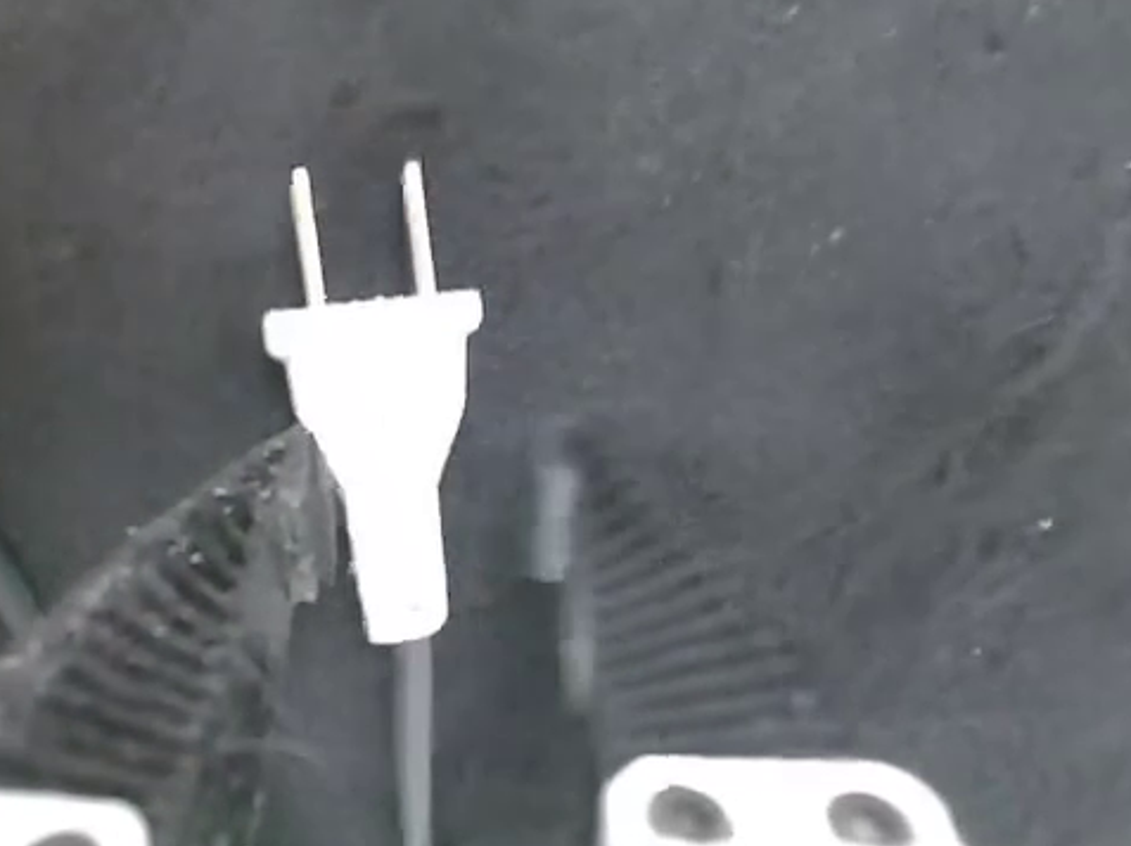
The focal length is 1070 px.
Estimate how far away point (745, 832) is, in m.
0.072
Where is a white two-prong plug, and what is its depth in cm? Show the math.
Position in the image: (375, 389)
Edge pixels: (289, 390), (463, 411)
Span in pixels = sqrt((463 - 289)^2 + (411 - 390)^2) = 175 px
Actual span: about 2.0 cm
Depth = focal length * actual span / span in pixels = 1070 * 2.0 / 175 = 12.2 cm
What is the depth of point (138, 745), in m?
0.081
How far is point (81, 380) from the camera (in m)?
0.128
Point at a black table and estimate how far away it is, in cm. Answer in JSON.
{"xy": [821, 53], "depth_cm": 12.5}
